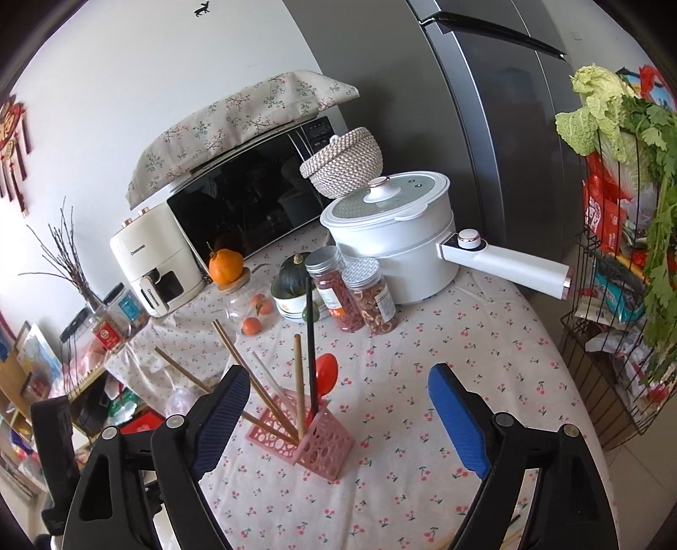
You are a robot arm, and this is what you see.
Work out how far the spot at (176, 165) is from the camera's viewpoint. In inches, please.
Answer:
17.0 in
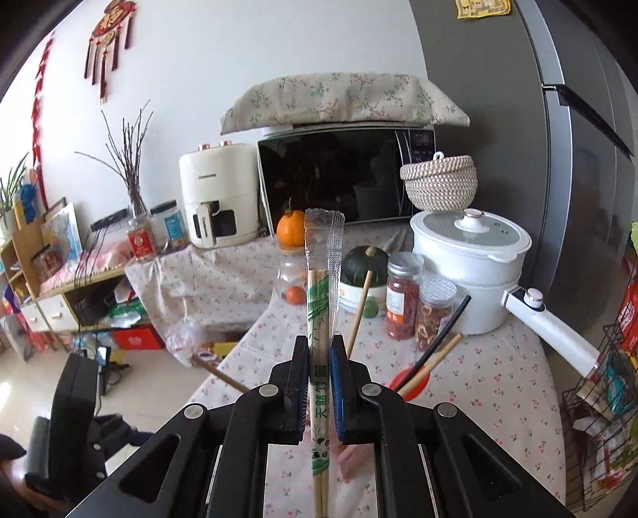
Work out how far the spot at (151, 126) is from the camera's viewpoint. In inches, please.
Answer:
25.2 in
